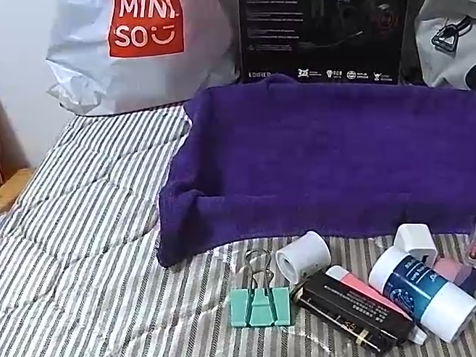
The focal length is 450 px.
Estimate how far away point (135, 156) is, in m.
0.457
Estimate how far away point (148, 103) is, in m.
0.513
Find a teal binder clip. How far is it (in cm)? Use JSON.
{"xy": [261, 304], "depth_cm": 30.3}
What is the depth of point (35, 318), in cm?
30.9
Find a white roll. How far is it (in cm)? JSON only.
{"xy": [306, 255], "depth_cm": 31.8}
